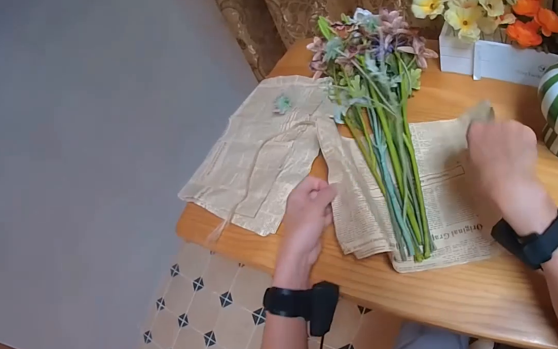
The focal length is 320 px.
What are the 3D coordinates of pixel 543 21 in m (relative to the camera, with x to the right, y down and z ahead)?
(0.400, -0.275, 0.337)

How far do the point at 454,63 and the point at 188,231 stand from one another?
23.74 inches

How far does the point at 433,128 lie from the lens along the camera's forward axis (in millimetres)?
484

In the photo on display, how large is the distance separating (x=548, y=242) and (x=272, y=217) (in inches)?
15.67

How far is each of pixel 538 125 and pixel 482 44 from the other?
0.590 feet

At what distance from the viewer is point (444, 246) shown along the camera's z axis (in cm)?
37.2

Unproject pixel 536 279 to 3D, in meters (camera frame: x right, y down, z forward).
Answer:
(0.320, 0.130, 0.286)

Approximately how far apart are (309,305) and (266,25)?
4.084 ft

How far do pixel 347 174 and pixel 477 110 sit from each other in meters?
0.259

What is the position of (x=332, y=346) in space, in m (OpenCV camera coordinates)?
(0.174, 0.632, 1.040)

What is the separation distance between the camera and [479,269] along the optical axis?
13.19 inches

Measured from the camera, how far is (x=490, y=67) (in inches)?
18.63

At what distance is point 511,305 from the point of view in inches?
11.38

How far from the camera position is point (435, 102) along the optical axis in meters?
0.573

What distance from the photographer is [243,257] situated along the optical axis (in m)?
0.523

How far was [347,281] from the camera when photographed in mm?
409

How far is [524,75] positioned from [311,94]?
43.5 centimetres

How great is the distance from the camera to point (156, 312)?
155.5 centimetres
